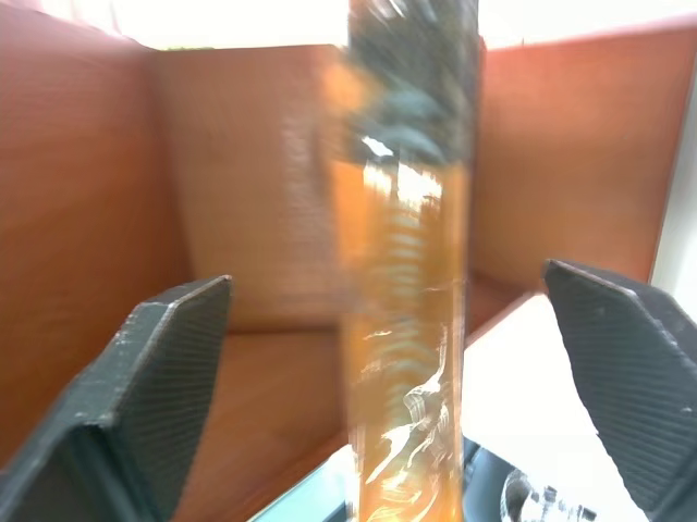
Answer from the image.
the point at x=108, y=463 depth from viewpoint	60 millimetres
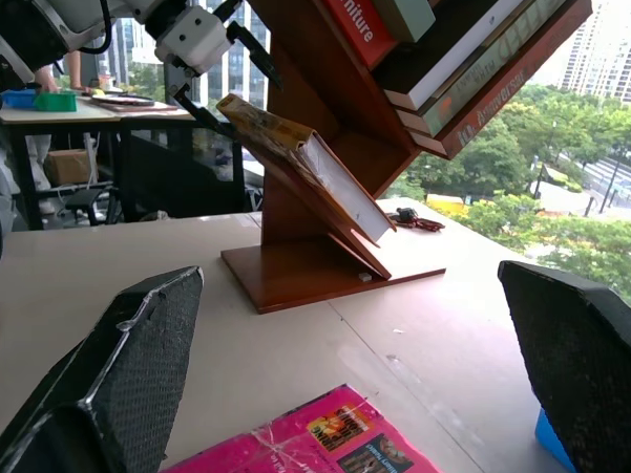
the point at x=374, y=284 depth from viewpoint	537 millimetres
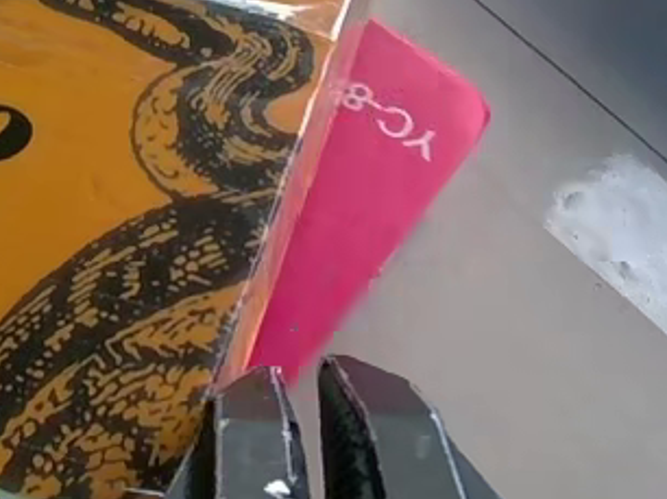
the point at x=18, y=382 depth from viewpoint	94 millimetres
